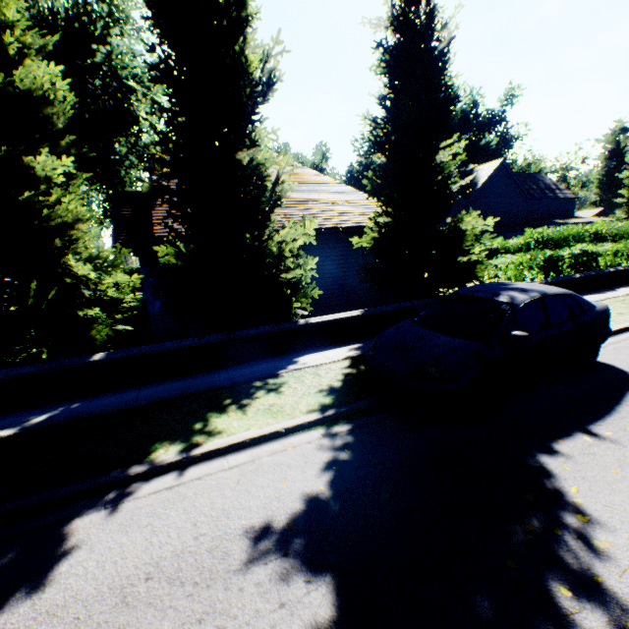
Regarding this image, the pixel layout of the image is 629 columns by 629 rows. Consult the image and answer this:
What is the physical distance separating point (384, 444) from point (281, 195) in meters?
6.99

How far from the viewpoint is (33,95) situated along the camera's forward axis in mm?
6242

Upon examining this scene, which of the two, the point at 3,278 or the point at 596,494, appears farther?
the point at 3,278

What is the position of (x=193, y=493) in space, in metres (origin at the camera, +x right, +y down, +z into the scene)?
(-1.40, 2.07, 3.62)

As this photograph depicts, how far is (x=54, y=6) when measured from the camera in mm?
8773

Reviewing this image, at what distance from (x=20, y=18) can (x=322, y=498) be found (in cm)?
1011

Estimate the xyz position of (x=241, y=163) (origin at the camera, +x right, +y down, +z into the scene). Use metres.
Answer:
(-1.98, -4.09, 8.52)

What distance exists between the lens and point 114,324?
8.06 meters

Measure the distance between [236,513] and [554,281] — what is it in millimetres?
13761

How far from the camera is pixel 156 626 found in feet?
7.59

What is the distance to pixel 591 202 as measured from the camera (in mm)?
73812

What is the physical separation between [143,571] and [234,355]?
5.12m

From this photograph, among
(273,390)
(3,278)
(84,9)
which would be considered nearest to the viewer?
(273,390)

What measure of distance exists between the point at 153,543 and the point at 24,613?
94 centimetres

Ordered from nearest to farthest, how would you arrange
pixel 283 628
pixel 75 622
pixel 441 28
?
pixel 283 628 < pixel 75 622 < pixel 441 28

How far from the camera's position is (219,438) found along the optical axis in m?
4.48

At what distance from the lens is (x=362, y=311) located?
29.6ft

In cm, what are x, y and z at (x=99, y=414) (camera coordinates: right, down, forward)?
(-380, 177, 557)

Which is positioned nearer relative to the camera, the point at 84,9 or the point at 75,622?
the point at 75,622

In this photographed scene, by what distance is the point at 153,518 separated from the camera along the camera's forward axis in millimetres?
3316

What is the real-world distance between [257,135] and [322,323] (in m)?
5.29

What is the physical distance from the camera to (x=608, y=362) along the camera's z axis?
624 cm

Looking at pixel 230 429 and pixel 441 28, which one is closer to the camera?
pixel 230 429
